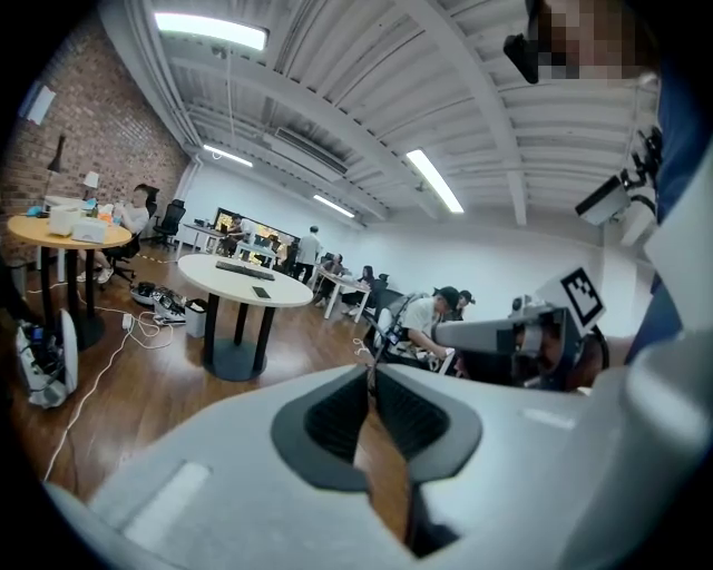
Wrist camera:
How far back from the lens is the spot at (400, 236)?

390.5 cm

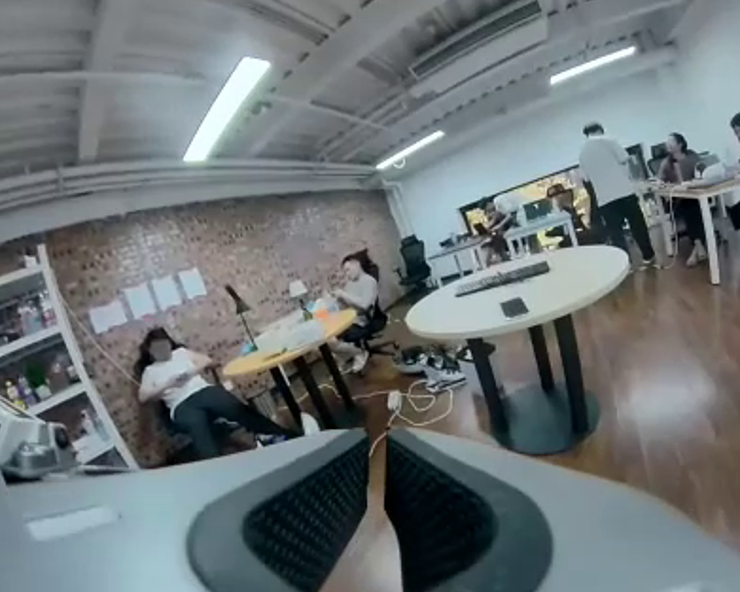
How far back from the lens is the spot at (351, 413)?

209.2 cm

